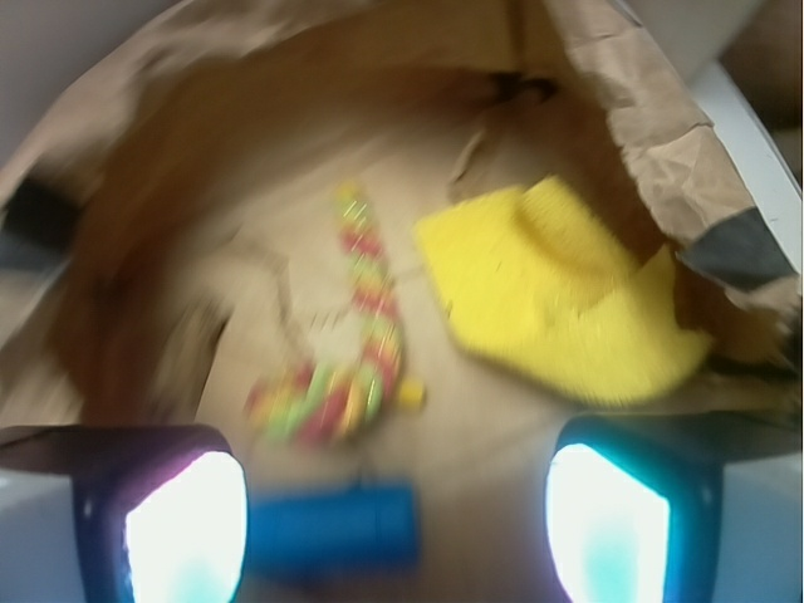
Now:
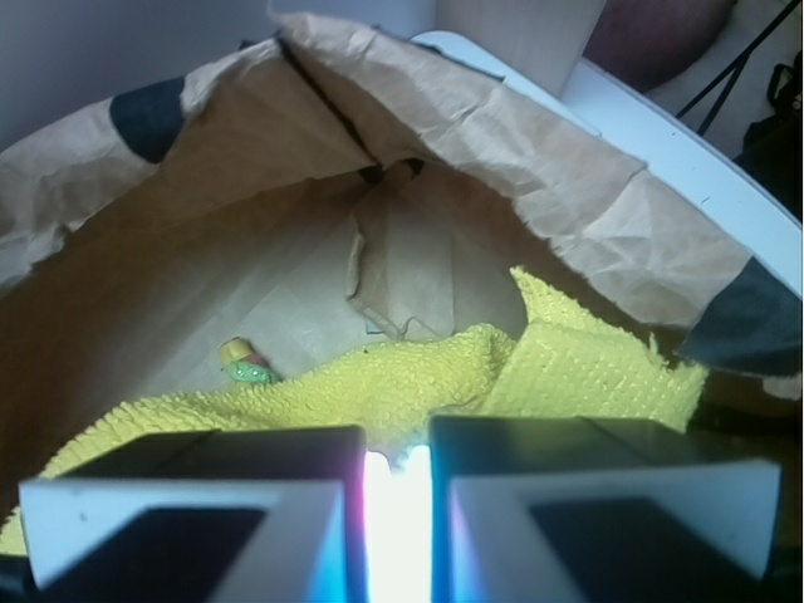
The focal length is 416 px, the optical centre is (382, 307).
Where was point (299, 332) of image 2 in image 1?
[400, 193]
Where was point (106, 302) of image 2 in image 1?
[271, 109]
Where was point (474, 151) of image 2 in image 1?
[599, 64]
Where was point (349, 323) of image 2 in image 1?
[441, 203]
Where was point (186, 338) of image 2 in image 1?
[314, 165]
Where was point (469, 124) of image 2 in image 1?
[603, 45]
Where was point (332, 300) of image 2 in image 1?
[434, 183]
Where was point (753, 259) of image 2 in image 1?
[756, 207]
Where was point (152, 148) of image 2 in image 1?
out of view
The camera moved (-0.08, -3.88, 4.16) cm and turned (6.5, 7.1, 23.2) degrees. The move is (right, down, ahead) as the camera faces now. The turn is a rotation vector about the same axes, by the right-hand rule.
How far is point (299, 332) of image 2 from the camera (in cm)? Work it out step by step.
In image 1: (400, 193)
Lens distortion: small
Without the rotation = (400, 193) rotated by (-6.5, -7.1, -23.2) degrees = (313, 253)
Parallax in y = 253 - 332 = -79 px
Pixels from centre = 253 - 307 = -54 px
Depth = (focal length * move down - pixels from centre * move ahead) / parallax = (416 * (-3.88) - (-54) * 4.16) / (-79) = (-1614.08 - (-224.64)) / (-79) = -1389.44 / (-79) = 17.6 cm
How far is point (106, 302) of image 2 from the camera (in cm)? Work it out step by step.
In image 1: (271, 109)
Lens distortion: too large to triangulate
Estimated depth ~ 15.6 cm
